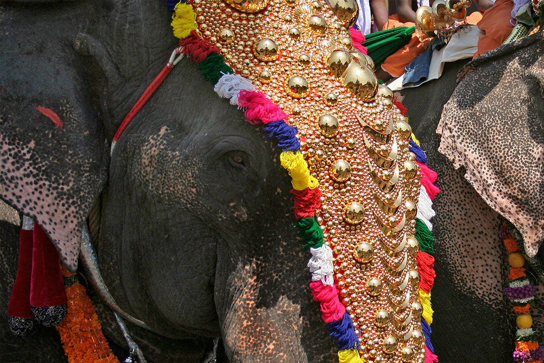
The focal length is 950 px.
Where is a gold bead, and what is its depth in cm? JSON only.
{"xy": [361, 81], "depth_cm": 284.2}
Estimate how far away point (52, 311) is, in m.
2.978
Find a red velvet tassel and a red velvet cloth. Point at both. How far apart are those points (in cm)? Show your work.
Red velvet tassel: at (46, 281), depth ~ 296.9 cm
Red velvet cloth: at (22, 279), depth ~ 301.8 cm
Offset in the image plane ~ 8.6 cm
Depth offset = 301.8 - 296.9 = 4.9 cm
Straight-line distance = sqrt(offset in the image plane**2 + depth offset**2) = sqrt(8.6**2 + 4.9**2) = 9.9 cm
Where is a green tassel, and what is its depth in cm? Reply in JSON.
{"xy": [424, 237], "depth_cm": 300.1}
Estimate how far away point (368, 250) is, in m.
2.759
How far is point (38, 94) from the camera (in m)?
2.860
